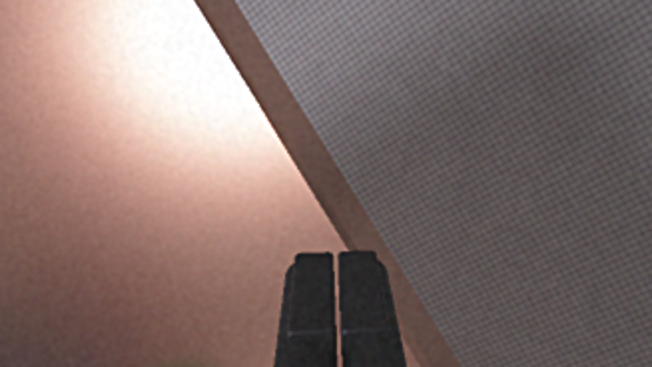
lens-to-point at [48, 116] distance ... 18 centimetres
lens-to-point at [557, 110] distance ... 101 centimetres
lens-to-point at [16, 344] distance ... 21 centimetres
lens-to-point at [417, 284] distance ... 115 centimetres
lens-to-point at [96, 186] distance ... 18 centimetres
